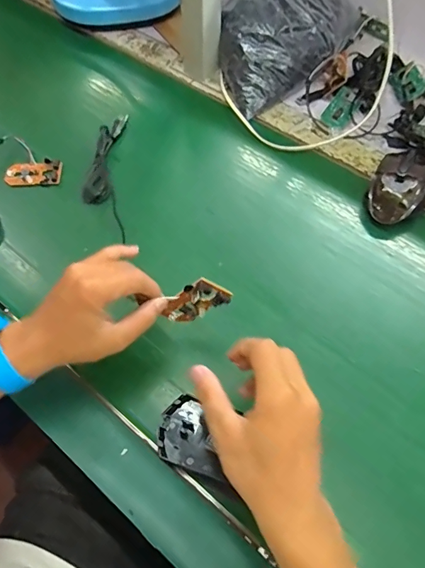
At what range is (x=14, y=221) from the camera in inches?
22.53

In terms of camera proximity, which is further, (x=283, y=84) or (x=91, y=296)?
(x=283, y=84)

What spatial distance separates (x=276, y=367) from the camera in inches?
11.61

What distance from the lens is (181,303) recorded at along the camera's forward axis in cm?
37.1

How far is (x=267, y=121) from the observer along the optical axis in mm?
591

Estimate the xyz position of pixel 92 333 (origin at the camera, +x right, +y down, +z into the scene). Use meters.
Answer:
(-0.094, 0.039, 0.332)

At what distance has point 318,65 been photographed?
599 millimetres

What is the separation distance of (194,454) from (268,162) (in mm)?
372

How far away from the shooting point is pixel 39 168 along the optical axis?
544 mm

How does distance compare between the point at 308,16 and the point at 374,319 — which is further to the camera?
the point at 308,16

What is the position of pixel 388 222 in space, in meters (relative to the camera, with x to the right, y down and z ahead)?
(0.198, -0.068, 0.486)

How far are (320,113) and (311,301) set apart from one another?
0.944 ft

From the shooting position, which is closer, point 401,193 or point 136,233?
point 401,193

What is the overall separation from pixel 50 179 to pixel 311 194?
32.5cm

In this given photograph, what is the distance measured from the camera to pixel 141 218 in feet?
2.19

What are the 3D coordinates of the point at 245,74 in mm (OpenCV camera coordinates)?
(44, -283, 588)

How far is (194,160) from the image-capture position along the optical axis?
2.135ft

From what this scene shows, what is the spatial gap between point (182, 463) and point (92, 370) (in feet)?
0.45

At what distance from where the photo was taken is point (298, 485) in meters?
0.27

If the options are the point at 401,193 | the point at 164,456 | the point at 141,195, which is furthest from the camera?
the point at 141,195

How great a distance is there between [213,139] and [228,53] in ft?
0.37

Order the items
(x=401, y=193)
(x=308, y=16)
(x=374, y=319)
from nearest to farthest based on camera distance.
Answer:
(x=374, y=319)
(x=401, y=193)
(x=308, y=16)

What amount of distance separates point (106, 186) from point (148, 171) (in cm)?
16.5
